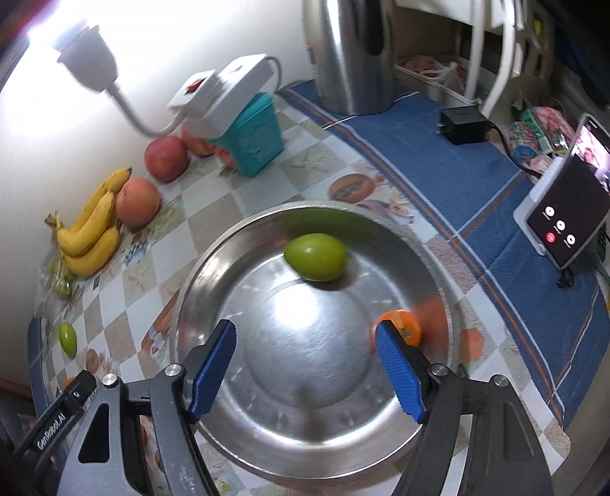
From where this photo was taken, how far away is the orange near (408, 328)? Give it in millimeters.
148 mm.
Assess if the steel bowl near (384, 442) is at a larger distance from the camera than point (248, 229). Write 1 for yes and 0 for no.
0
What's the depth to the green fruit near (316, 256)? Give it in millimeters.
184 mm.
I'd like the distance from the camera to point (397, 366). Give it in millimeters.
82 mm.
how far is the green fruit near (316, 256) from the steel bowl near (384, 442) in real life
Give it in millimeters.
156 mm.
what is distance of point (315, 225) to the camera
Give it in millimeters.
208 mm.
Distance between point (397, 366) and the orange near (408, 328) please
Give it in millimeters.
75 mm.
